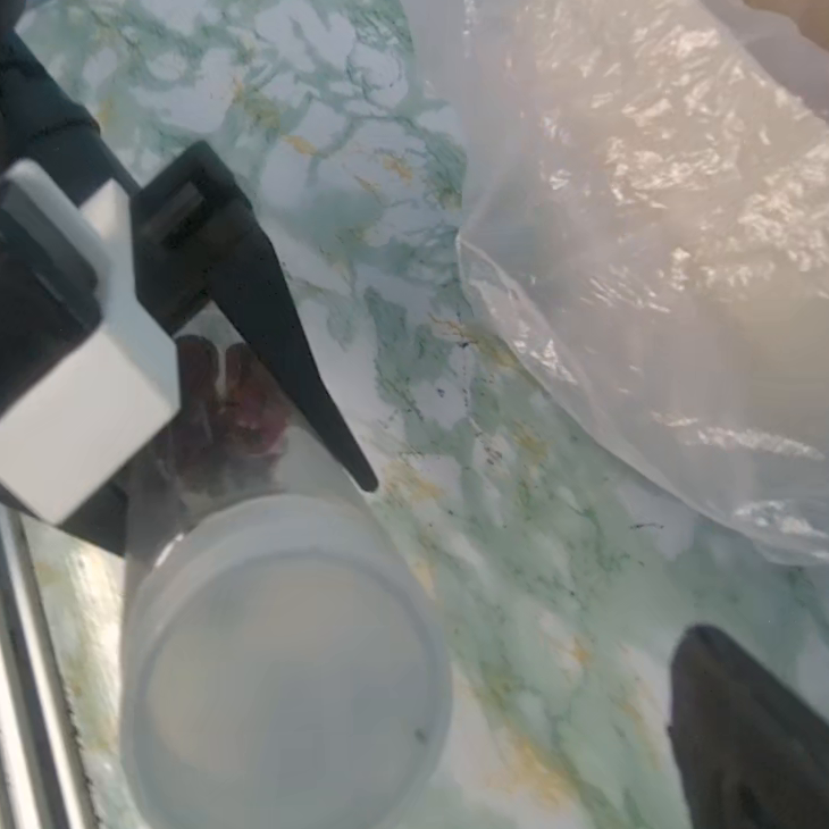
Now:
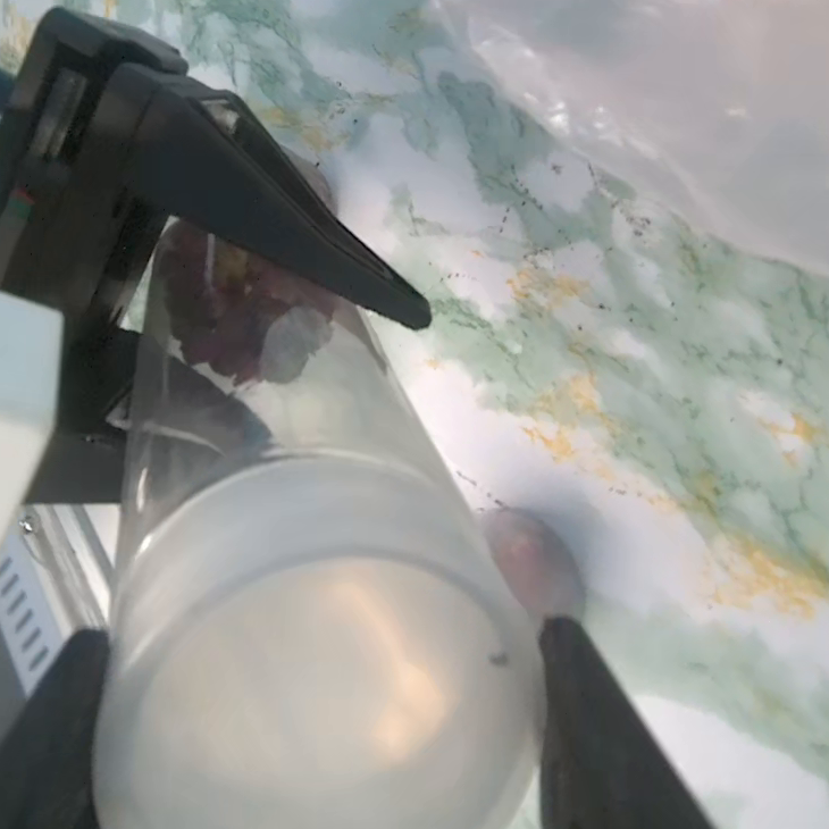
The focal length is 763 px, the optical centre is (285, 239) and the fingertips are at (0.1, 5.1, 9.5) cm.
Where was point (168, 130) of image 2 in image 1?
[249, 258]
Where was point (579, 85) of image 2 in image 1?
[542, 327]
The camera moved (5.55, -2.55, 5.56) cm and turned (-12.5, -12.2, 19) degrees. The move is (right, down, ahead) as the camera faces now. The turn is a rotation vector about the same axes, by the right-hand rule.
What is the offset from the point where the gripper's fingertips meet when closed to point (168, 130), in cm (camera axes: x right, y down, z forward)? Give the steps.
Same point in image 1: (249, 258)
Lens distortion: small
Corrected for the turn = (249, 258) rotated by (12.5, 12.2, -19) degrees = (391, 75)
Parallax in x = 391 - 168 = 223 px
Pixels from centre = 391 - 285 = 106 px
Depth = (focal length · move right - pixels from centre · move ahead) / parallax = (763 · 5.55 - 106 · 5.56) / 223 = (4234.65 - 589.36) / 223 = 3645.29 / 223 = 16.3 cm
Right of the camera = (x - centre x) · depth / focal length = (168 - 285) · 16.3 / 763 = -2.5 cm
Down from the camera = (y - centre y) · depth / focal length = (130 - 239) · 16.3 / 763 = -2.3 cm
Offset = (right, down, depth) - fingertips = (-2.5, -2.3, 16.3) - (0.1, 5.1, 9.5) = (-2.6, -7.4, 6.8) cm
Between the fingers? no
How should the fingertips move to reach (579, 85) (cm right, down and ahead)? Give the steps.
Same point in image 1: (542, 327)
Lens distortion: small
Corrected for the turn = (542, 327) rotated by (12.5, 12.2, -19) degrees = (730, 34)
Parallax in x = 730 - 579 = 151 px
Pixels from centre = 730 - 285 = 445 px
Depth = (focal length · move right - pixels from centre · move ahead) / parallax = (763 · 5.55 - 445 · 5.56) / 151 = (4234.65 - 2474.2) / 151 = 1760.45 / 151 = 11.7 cm
Right of the camera ≈ 4.5 cm
Down from the camera ≈ -2.2 cm
Offset = (right, down, depth) - fingertips = (4.5, -2.2, 11.7) - (0.1, 5.1, 9.5) = (4.4, -7.3, 2.2) cm
Between the fingers? no
